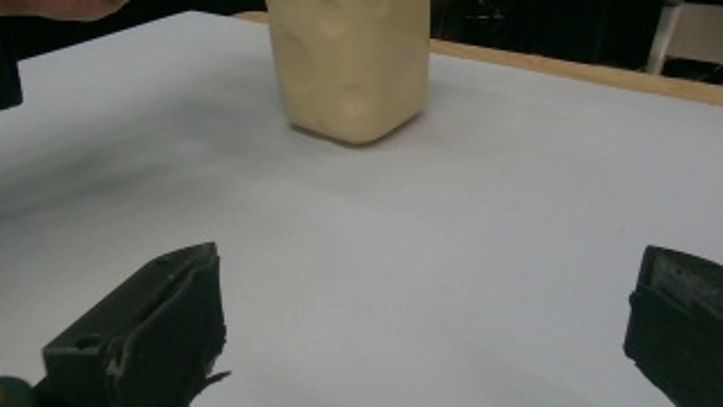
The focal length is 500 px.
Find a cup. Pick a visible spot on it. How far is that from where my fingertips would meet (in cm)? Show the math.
Where the fingertips would meet: pixel (413, 273), depth ≈ 11.2 cm
Cup: pixel (348, 49), depth ≈ 27.9 cm
Ahead = object depth - fingertip depth = 27.9 - 11.2 = 16.7 cm
Right of the fingertips ≈ -2.3 cm
Down from the fingertips ≈ -11.6 cm
Total distance = sqrt(ahead^2 + right^2 + down^2) = sqrt(16.7^2 + (-2.3)^2 + (-11.6)^2) = 20.5 cm
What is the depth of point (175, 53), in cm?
50.3
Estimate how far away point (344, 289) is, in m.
0.223
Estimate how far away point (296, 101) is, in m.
0.326
